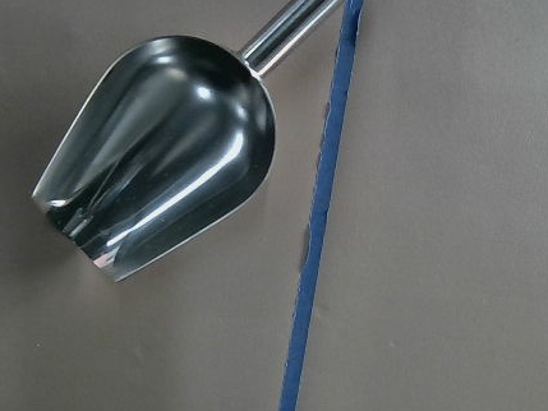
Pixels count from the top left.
### how far is it pixel [203, 266] to pixel [182, 220]
In mm, please.
42 mm

### Find the depth of pixel [520, 186]. In mm, please.
350 mm

### Camera distance of pixel [182, 220], in mm?
323 mm

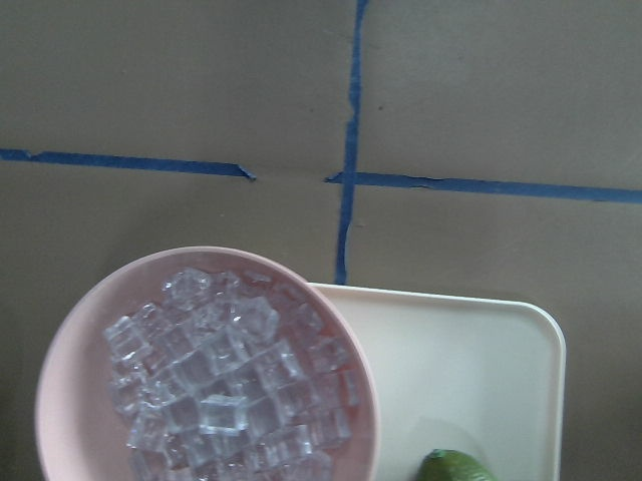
### how far is it pixel [504, 170] to pixel [217, 193]
In mm, please.
229 mm

### Find the depth of pixel [23, 191]. In mm, please.
394 mm

### Camera distance of pixel [504, 170], in mm?
362 mm

